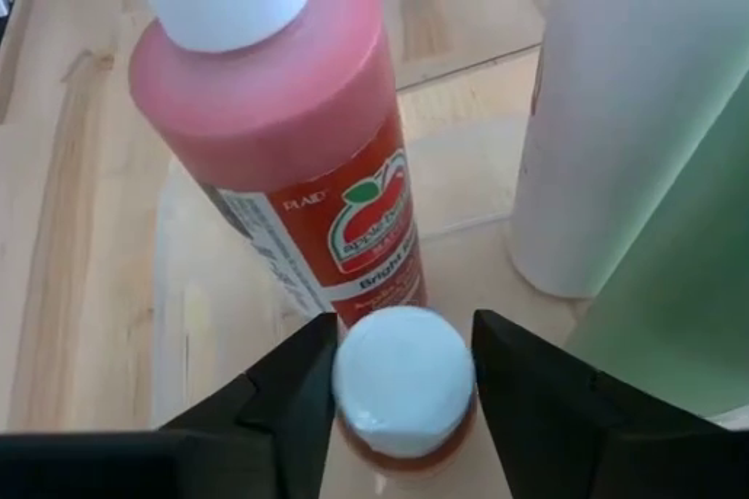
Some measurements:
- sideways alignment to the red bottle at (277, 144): 0.026 m to the left
